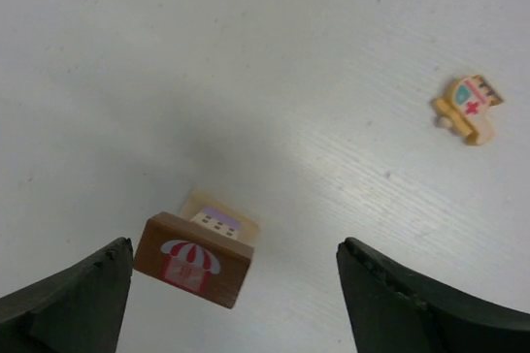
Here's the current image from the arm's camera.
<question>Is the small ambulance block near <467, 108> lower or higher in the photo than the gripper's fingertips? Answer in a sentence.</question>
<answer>The small ambulance block near <467, 108> is higher in the photo.</answer>
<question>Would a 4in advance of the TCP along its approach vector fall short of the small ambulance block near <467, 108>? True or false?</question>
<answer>true</answer>
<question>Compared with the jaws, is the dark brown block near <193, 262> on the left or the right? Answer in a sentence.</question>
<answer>Horizontally, the dark brown block near <193, 262> is offset from the gripper to the left.</answer>
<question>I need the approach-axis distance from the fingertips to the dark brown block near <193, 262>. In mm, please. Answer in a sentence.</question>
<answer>Along where the gripper points, the separation between its tips and the dark brown block near <193, 262> is 22mm.</answer>
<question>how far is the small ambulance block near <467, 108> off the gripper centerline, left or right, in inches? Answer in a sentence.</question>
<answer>The side offset from the fingertips to the small ambulance block near <467, 108> works out to 6in right.</answer>
